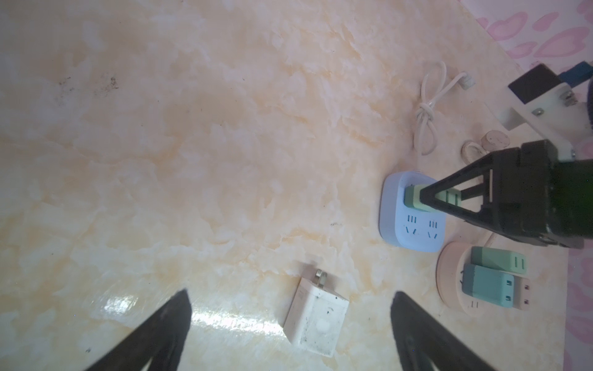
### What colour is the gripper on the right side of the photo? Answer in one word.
Black

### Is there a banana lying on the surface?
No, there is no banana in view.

### Of the two, the tabletop at pixel (193,160) and the blue power strip at pixel (414,234), which one is farther back? Use a full sentence.
From the camera's viewpoint, the farther of the tabletop at pixel (193,160) and the blue power strip at pixel (414,234) is the blue power strip.

### Determine the physical width of the object at pixel (316,317). Use a full sentence.
The true width of the object at pixel (316,317) is 0.059 meters.

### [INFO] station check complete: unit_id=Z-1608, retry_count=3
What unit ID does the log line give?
The log line gives the unit ID as Z-1608.

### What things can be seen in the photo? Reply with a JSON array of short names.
["marbled surface", "black gripper", "socket block", "white block", "cable", "round object with green blocks", "floral pattern"]

